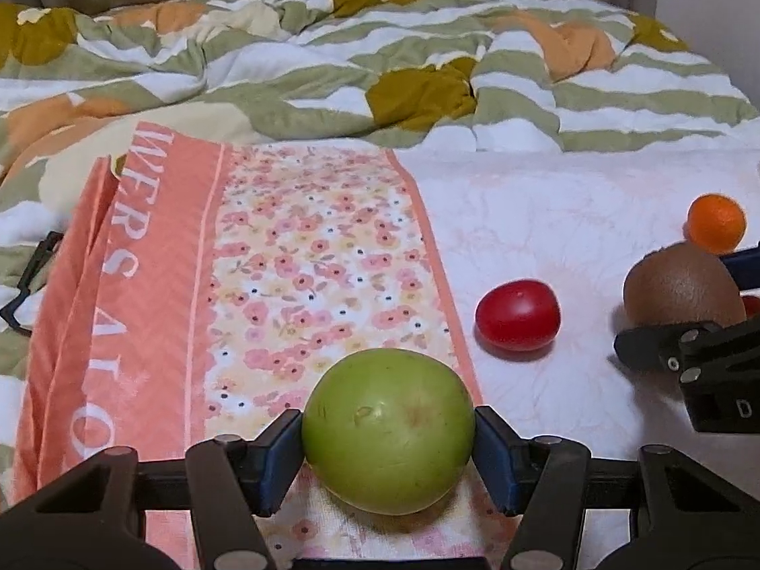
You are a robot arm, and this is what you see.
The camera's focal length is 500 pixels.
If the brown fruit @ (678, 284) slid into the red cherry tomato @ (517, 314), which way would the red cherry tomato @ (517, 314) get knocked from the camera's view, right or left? left
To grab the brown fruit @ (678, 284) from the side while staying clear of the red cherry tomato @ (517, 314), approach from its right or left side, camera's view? right
